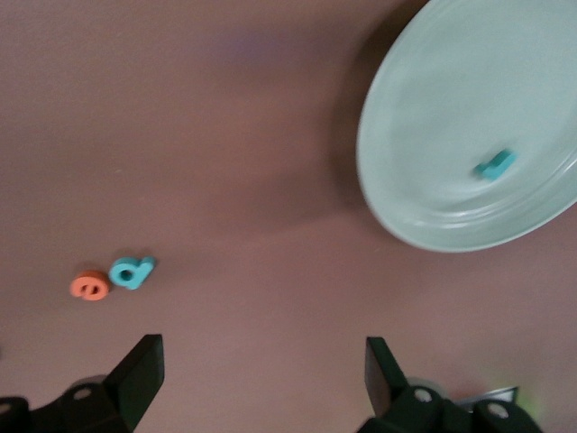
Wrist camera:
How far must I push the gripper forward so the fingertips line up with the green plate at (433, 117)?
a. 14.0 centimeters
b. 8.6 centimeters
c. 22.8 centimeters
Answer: b.
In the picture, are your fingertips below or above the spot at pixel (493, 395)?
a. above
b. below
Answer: a.
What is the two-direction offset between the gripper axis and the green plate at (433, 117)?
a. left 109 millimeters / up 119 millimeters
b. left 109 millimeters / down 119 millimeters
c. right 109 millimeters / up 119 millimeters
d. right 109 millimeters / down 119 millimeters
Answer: c.
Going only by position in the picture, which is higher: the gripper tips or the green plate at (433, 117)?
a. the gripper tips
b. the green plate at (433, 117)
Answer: b.
